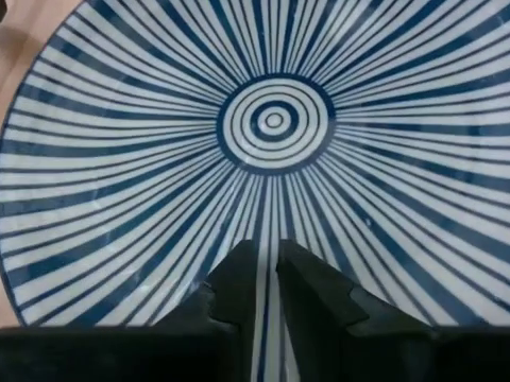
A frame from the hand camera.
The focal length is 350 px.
Q: In order to align with the blue-white striped dish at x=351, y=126, should the arm translate left or right? Reply in plain English.
A: right
Q: How far forward must the end effector still travel before its fingertips come level with the blue-white striped dish? Reply in plain English.
A: 0.032 m along the approach axis.
Q: camera view, up or down, to get the fingers pointed at the blue-white striped dish
Reply in plain English.
A: The answer is up.
